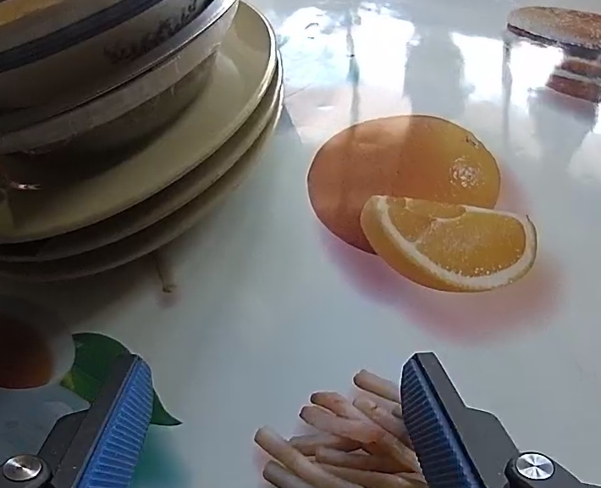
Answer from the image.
Tell me the distance from the viewpoint to the spot at [209, 346]. I need it in centimeters.
14.5 centimetres
Give me the range from the camera to the spot at [51, 148]. I need it in centimeters.
14.0 centimetres
Depth estimate for the spot at [568, 100], please. I need it in centimeters.
18.7 centimetres
What is the depth separation between the spot at [476, 404] and the spot at [44, 346], the farther of the two? I need it in centimeters.
2.7 centimetres
Please report the distance between the lens and the spot at [84, 27]. I need it in centimeters.
11.9 centimetres
What's the depth to the spot at [21, 291]? I need it in centimeters.
16.6 centimetres
how far is it the spot at [44, 346] to the spot at [51, 148]
I need it in centimeters.
6.4 centimetres
